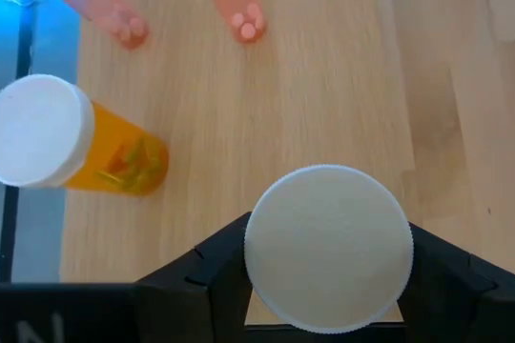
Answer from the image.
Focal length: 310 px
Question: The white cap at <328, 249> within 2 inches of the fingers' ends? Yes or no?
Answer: Yes.

